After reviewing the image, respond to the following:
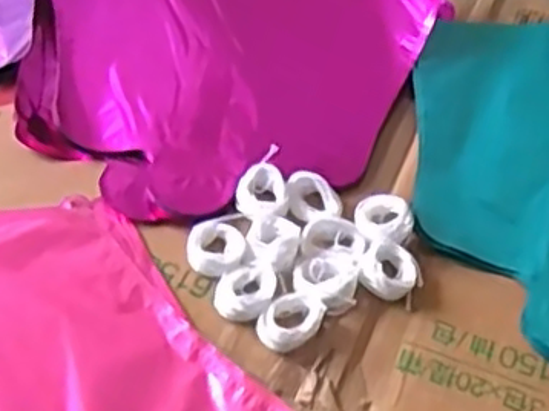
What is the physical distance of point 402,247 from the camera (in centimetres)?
40.9

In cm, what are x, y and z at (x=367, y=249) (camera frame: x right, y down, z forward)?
(4.2, 2.0, 40.7)

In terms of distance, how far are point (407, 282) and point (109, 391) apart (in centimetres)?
13.8

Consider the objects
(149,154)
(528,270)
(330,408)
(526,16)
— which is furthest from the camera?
(526,16)

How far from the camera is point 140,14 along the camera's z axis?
53.3 centimetres

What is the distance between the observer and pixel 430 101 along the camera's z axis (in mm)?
483

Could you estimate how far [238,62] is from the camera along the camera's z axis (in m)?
0.506

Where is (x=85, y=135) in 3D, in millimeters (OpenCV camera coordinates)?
(-99, -36, 457)

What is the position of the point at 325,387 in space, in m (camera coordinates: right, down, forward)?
(0.021, 0.075, 0.370)

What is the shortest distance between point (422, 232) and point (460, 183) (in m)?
0.042

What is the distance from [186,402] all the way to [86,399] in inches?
1.59

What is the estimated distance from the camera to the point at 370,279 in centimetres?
39.7

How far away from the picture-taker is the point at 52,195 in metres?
0.434

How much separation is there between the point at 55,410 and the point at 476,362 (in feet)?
0.574

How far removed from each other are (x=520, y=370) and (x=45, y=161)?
0.250 m

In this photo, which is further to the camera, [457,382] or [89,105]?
[89,105]

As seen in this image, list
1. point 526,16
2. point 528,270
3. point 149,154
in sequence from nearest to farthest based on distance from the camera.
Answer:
point 528,270 < point 149,154 < point 526,16

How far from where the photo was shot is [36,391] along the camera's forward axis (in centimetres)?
36.3

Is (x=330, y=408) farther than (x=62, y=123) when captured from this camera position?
No

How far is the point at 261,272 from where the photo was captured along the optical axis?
399 millimetres

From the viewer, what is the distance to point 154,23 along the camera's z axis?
0.525 meters

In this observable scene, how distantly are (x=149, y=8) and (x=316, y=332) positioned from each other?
0.252m

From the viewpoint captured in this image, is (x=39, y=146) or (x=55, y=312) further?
(x=39, y=146)
